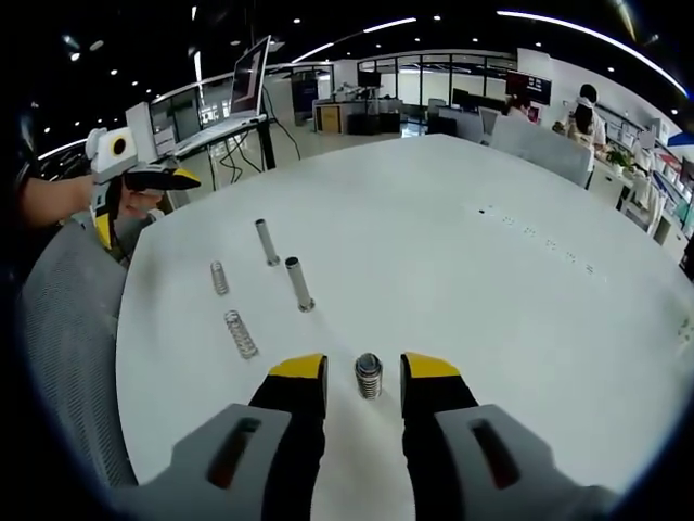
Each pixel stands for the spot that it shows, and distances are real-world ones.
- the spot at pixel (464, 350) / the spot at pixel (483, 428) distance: 0.13 meters
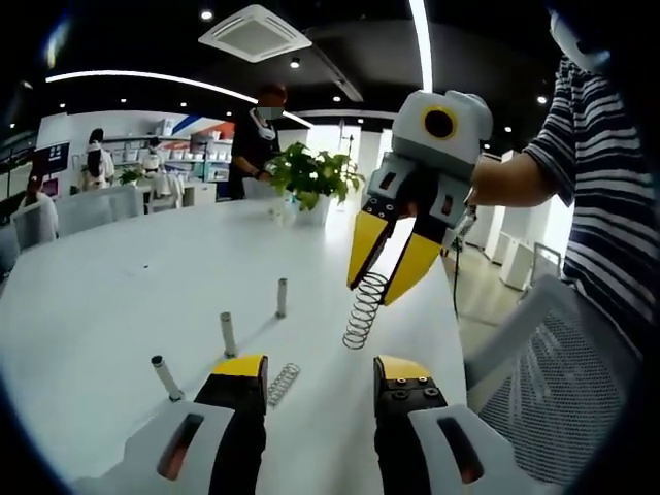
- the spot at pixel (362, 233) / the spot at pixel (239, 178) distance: 1.46 meters
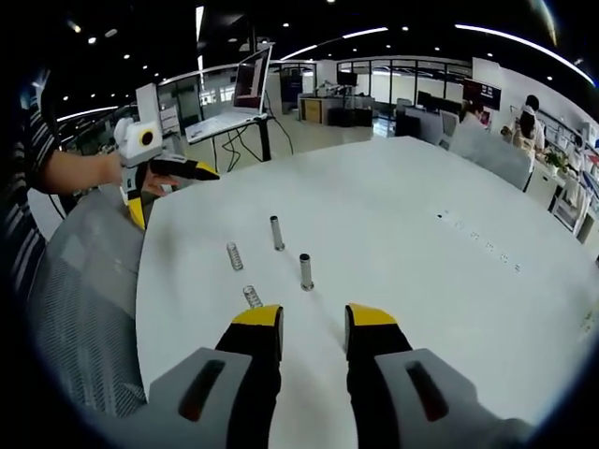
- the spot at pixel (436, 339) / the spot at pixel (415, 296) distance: 0.07 meters
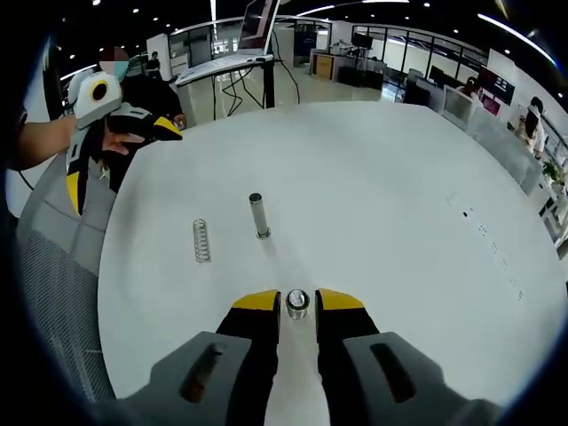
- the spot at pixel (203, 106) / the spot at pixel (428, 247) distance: 3.26 meters
